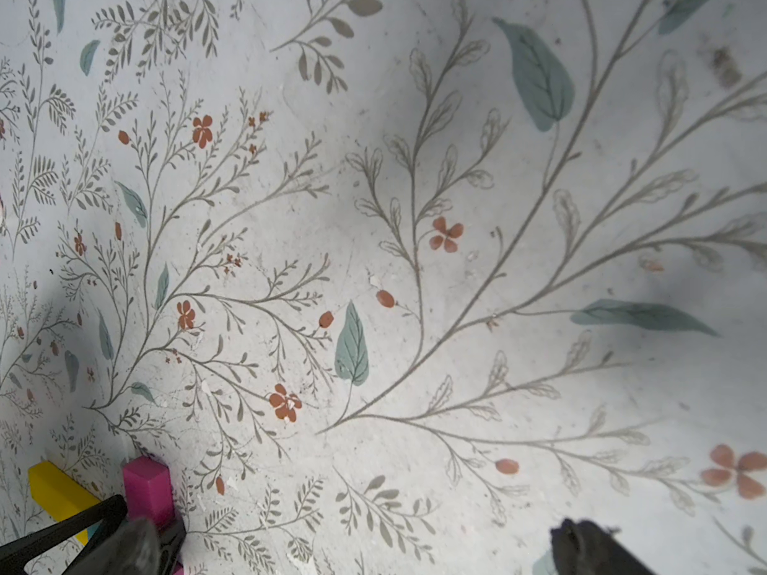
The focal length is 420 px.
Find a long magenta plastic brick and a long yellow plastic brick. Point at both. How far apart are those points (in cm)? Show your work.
Long magenta plastic brick: at (146, 476), depth ≈ 25.7 cm
Long yellow plastic brick: at (59, 494), depth ≈ 33.1 cm
Difference across the image ≈ 11.6 cm
Depth difference = 33.1 - 25.7 = 7.4 cm
Straight-line distance = sqrt(difference across the image^2 + depth difference^2) = sqrt(11.6^2 + 7.4^2) = 13.8 cm
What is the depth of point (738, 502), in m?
0.116
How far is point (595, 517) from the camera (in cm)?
13.7
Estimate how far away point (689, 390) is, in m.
0.118
